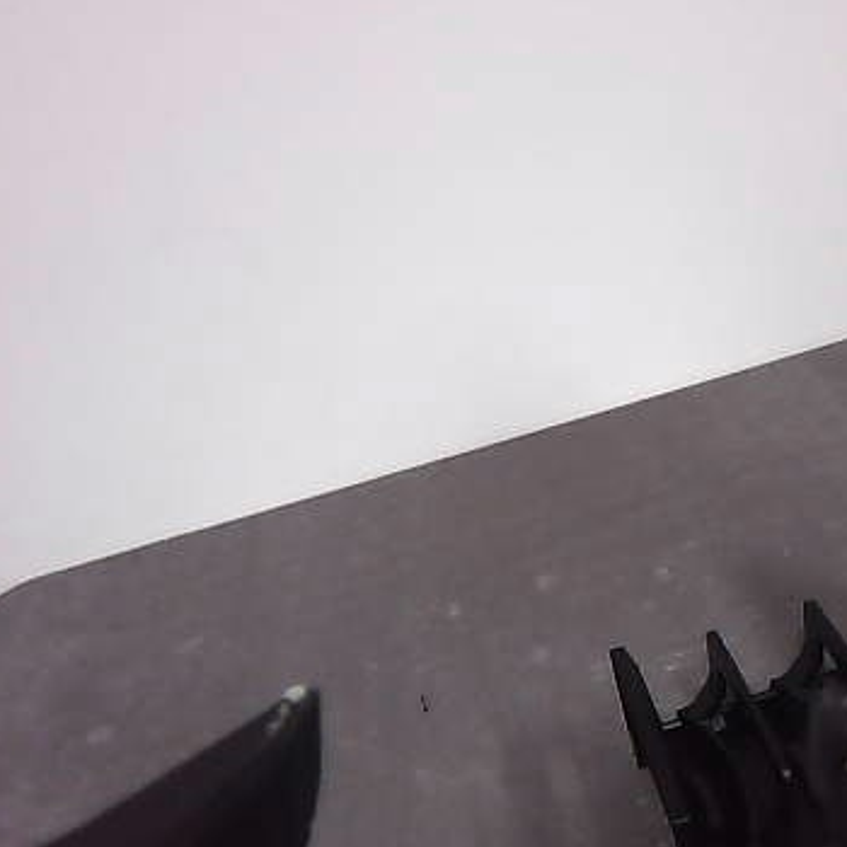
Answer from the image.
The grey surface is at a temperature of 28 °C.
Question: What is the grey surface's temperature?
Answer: The grey surface is at 28 °C.

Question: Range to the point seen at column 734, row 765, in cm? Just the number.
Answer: 55.3

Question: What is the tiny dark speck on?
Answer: The grey surface

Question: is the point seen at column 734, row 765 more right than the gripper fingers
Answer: Yep.

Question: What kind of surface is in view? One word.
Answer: Table

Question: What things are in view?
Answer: A grey tabletop, black gripper parts and a plain white area

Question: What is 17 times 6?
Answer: 17 times 6 is 102.

